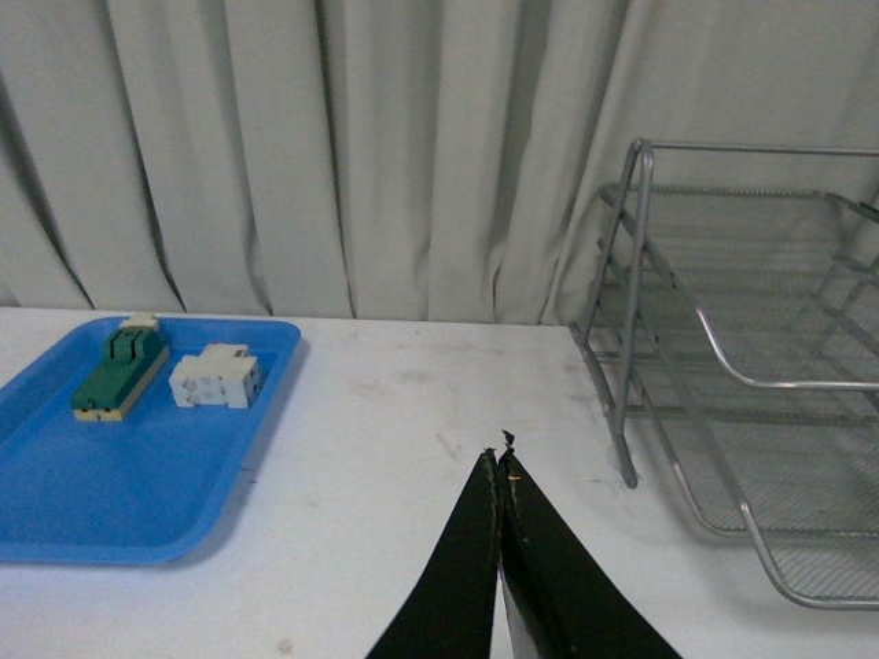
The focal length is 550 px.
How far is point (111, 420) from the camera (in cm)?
53.6
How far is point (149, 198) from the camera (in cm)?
63.2
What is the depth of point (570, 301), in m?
0.70
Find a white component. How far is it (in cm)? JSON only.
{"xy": [213, 379], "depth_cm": 54.3}
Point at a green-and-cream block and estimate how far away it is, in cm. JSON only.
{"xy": [117, 378], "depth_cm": 55.1}
